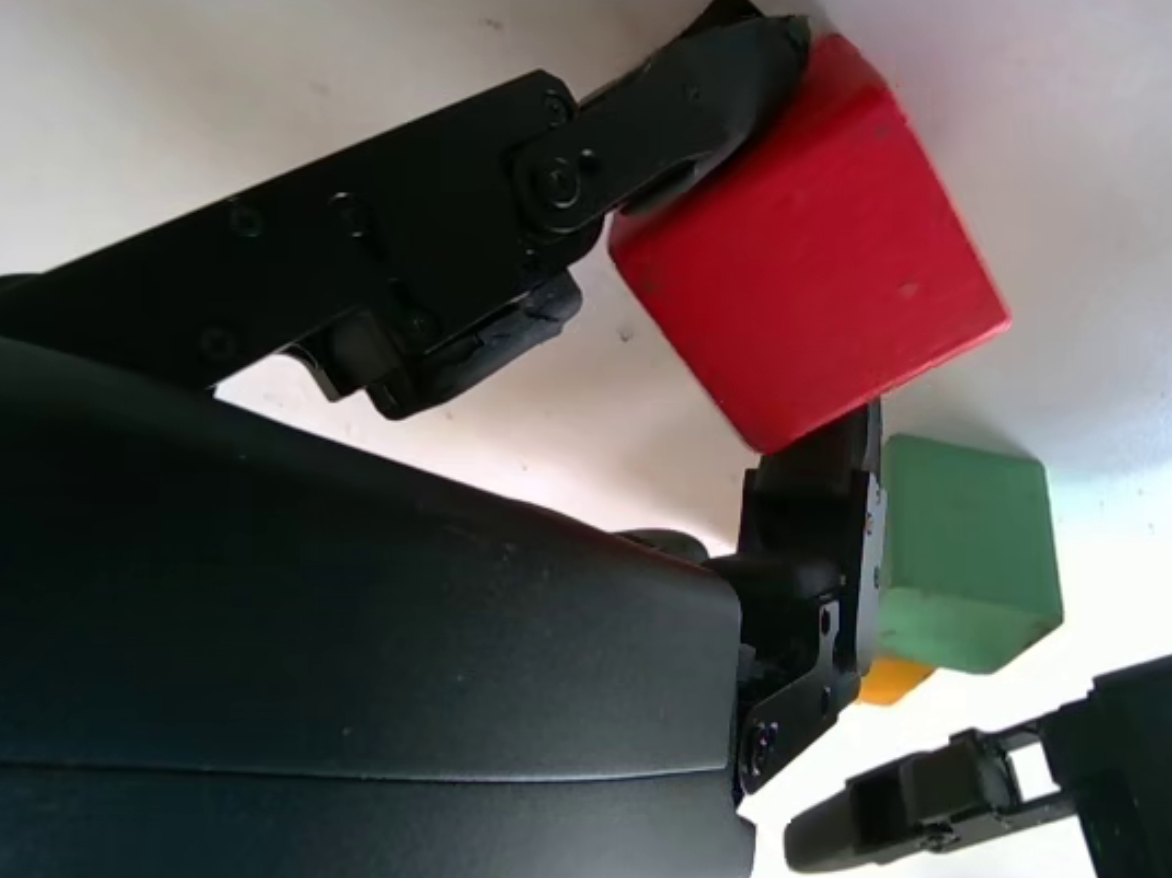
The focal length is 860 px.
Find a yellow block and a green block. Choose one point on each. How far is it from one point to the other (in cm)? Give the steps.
Yellow block: at (892, 679), depth ≈ 26.2 cm
Green block: at (969, 585), depth ≈ 21.8 cm
Difference in the image plane ≈ 4.1 cm
Depth difference = 26.2 − 21.8 = 4.4 cm
Total distance = √(difference in the image plane² + depth difference²) = √(4.1² + 4.4²) = 6.0 cm
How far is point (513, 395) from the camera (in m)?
0.245
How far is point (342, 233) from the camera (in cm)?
7.9
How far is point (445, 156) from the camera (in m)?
0.085
